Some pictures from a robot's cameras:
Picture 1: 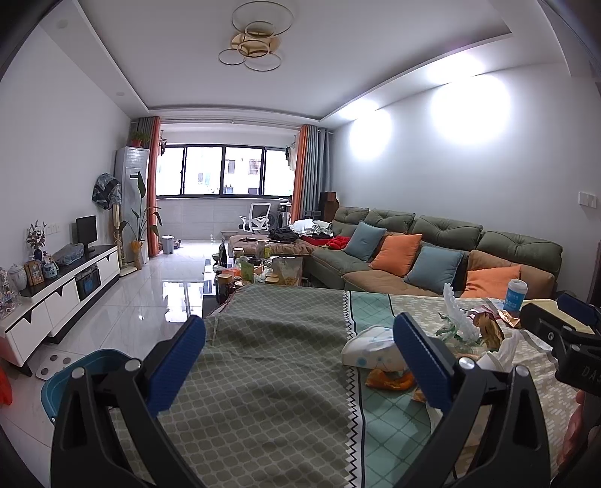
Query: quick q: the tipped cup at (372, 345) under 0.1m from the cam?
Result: no
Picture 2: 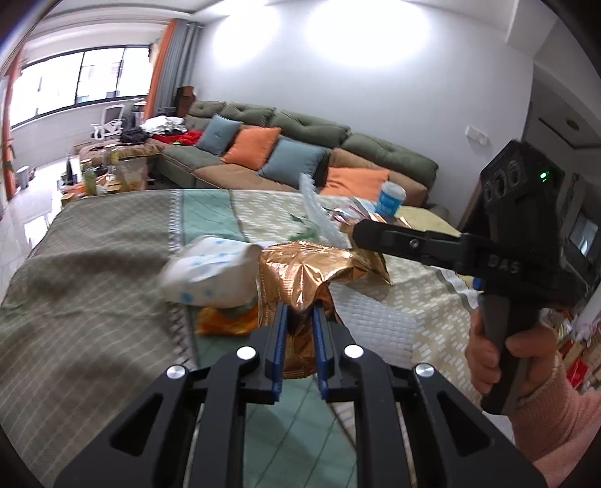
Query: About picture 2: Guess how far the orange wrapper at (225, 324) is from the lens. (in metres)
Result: 0.17
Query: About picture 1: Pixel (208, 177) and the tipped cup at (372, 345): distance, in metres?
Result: 5.12
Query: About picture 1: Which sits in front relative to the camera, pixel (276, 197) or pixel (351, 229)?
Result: pixel (351, 229)
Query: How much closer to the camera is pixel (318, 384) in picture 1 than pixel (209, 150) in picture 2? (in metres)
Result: 1.64
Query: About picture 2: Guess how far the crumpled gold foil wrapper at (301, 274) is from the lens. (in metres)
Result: 0.13
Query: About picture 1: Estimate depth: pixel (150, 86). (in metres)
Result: 1.87
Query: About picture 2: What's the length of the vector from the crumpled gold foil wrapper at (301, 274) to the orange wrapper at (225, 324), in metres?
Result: 0.08
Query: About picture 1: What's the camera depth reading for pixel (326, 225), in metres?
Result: 3.19
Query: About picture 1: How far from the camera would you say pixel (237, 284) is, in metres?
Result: 1.11
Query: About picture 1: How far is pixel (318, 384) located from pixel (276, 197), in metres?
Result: 5.06
